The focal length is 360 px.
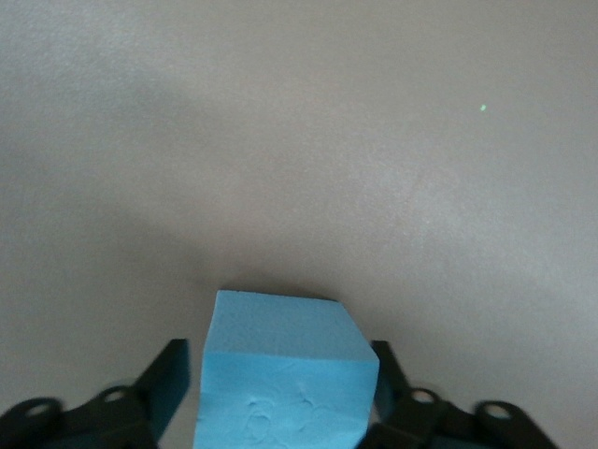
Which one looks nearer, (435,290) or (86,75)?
(86,75)

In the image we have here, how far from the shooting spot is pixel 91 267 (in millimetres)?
159

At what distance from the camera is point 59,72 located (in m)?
0.144

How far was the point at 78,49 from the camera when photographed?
143 mm

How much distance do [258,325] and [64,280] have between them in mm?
92

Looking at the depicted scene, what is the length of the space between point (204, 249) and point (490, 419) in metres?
0.124

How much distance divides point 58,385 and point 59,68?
0.140 m

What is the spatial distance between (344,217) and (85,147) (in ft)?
0.380

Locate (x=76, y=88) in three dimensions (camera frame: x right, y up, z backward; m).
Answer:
(-0.092, 0.057, -0.146)

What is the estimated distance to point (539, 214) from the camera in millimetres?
184

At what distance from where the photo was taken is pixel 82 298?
0.528 feet

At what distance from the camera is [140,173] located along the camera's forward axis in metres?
0.155

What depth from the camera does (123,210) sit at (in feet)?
0.514

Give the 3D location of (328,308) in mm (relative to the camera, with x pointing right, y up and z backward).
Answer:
(12, -36, -165)

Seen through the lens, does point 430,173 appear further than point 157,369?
Yes

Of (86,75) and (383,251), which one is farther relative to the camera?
(383,251)

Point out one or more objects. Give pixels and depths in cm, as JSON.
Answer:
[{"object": "light blue block", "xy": [285, 374], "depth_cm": 11.6}]

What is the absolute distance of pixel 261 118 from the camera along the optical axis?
0.157 m
